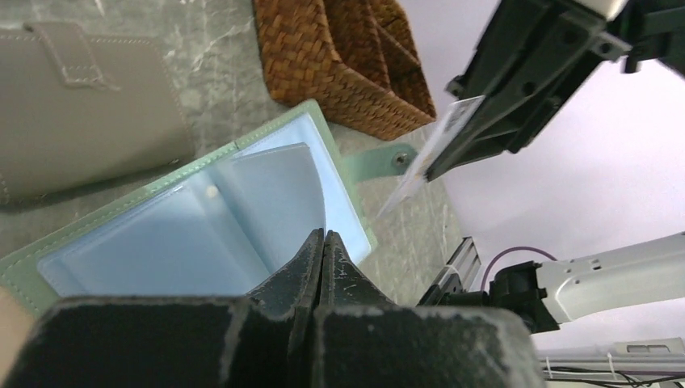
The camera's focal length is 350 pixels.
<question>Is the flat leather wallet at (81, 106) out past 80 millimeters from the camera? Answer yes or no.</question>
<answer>yes</answer>
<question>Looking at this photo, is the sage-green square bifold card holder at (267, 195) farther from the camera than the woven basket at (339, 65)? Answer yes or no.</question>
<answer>no</answer>
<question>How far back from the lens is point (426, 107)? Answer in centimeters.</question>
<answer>I'd say 51.2 centimeters.</answer>
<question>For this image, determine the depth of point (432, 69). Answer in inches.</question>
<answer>I'd estimate 29.7 inches.</answer>
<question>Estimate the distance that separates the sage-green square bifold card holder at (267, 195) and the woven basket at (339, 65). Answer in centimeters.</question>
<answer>That's roughly 17.3 centimeters.</answer>
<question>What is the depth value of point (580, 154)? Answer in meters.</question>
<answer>Around 0.649 meters.</answer>
